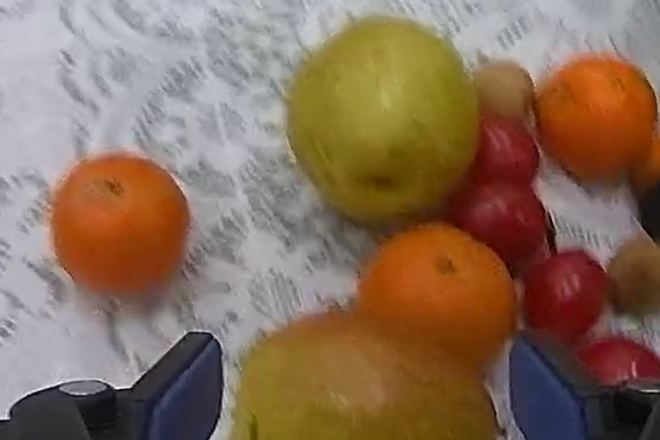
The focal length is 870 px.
### Which is narrower in reality: the green pear or the lone orange @ column 119, row 224?
The lone orange

### Pretend the robot grabs the green pear and brings it to the lone orange @ column 119, row 224. Does the gripper carry it left or right in the frame?
Left

### which way does the yellow-red mango need to move to get to the lone orange @ column 119, row 224? left or right?
Left

### To drag the yellow-red mango across to the green pear, does it go up or down in the image?
Up

